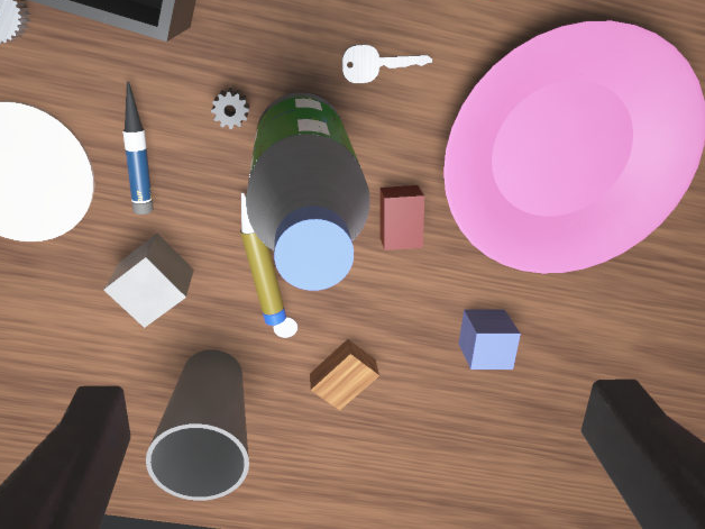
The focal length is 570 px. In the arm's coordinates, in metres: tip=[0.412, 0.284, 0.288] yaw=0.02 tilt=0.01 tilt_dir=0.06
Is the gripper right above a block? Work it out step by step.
Block: pixel (401, 217)
Going straight down, the gripper lands at: (299, 81)
Error right in the image ≈ 0.066 m
Error up in the image ≈ -0.084 m
Image right, in the arm's axes = (cos(yaw), sin(yaw)) = (cos(0.02), sin(0.02)) = (1.000, 0.020)
Image up, in the arm's axes = (-sin(yaw), cos(yaw)) = (-0.020, 1.000)
Move = error right × image right + error up × image up = 0.066 × (1.000, 0.020) + (-0.084) × (-0.020, 1.000) = (0.068, -0.083) m
Target = tip + move = (0.412, 0.284) + (0.068, -0.083) = (0.480, 0.201) m
Length of the move = √(0.068² + (-0.083)²) = 0.107 m
Lined up (within 0.02 m)? 0.107 ≥ 0.02, so no
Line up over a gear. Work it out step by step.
Gear: pixel (228, 115)
Going straight down, the gripper lands at: (299, 81)
Error right in the image ≈ -0.044 m
Error up in the image ≈ -0.018 m
Image right, in the arm's axes = (cos(yaw), sin(yaw)) = (cos(0.02), sin(0.02)) = (1.000, 0.020)
Image up, in the arm's axes = (-sin(yaw), cos(yaw)) = (-0.020, 1.000)
Move = error right × image right + error up × image up = -0.044 × (1.000, 0.020) + (-0.018) × (-0.020, 1.000) = (-0.044, -0.019) m
Target = tip + move = (0.412, 0.284) + (-0.044, -0.019) = (0.368, 0.265) m
Length of the move = √((-0.044)² + (-0.019)²) = 0.048 m
Lined up before moving (within 0.02 m)? 0.048 ≥ 0.02, so no
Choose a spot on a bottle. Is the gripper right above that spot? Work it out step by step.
Bottle: pixel (307, 191)
Going straight down, the gripper lands at: (299, 81)
Error right in the image ≈ -0.001 m
Error up in the image ≈ -0.019 m
Image right, in the arm's axes = (cos(yaw), sin(yaw)) = (cos(0.02), sin(0.02)) = (1.000, 0.020)
Image up, in the arm's axes = (-sin(yaw), cos(yaw)) = (-0.020, 1.000)
Move = error right × image right + error up × image up = -0.001 × (1.000, 0.020) + (-0.019) × (-0.020, 1.000) = (-0.001, -0.019) m
Target = tip + move = (0.412, 0.284) + (-0.001, -0.019) = (0.411, 0.265) m
Length of the move = √((-0.001)² + (-0.019)²) = 0.019 m
Lined up (within 0.02 m)? 0.019 < 0.02, so yes
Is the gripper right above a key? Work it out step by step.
Key: pixel (373, 62)
Going straight down, the gripper lands at: (299, 81)
Error right in the image ≈ 0.045 m
Error up in the image ≈ 0.012 m
Image right, in the arm's axes = (cos(yaw), sin(yaw)) = (cos(0.02), sin(0.02)) = (1.000, 0.020)
Image up, in the arm's axes = (-sin(yaw), cos(yaw)) = (-0.020, 1.000)
Move = error right × image right + error up × image up = 0.045 × (1.000, 0.020) + 0.012 × (-0.020, 1.000) = (0.045, 0.013) m
Target = tip + move = (0.412, 0.284) + (0.045, 0.013) = (0.457, 0.297) m
Length of the move = √(0.045² + 0.013²) = 0.047 m
Lined up (within 0.02 m)? 0.047 ≥ 0.02, so no
